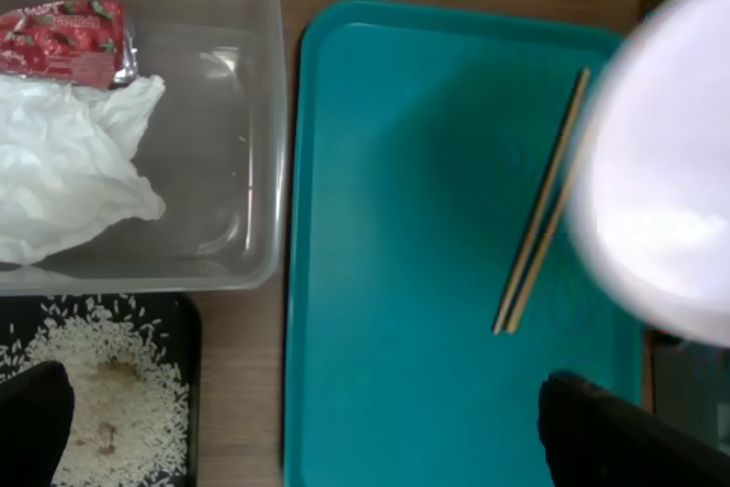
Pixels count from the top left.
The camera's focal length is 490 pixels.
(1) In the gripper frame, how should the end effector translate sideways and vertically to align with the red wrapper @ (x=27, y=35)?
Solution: left by 18.1 cm and up by 3.9 cm
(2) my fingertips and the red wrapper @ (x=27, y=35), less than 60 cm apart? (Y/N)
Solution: Y
